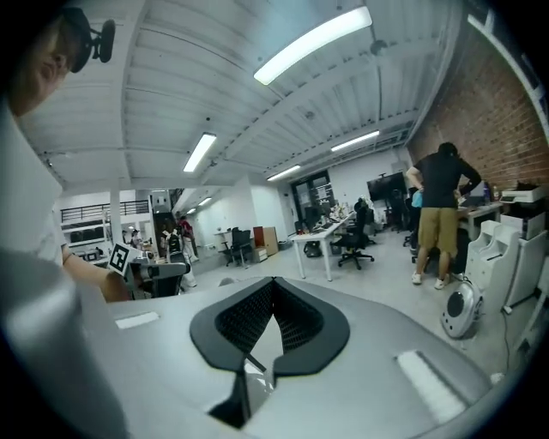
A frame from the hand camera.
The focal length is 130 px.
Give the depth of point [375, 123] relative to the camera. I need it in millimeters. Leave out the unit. 2322
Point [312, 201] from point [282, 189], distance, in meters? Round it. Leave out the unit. 1.28
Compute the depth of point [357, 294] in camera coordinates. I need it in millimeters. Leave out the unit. 1346
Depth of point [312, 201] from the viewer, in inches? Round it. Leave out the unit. 195
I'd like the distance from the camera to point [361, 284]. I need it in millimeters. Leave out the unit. 1513
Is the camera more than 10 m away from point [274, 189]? no
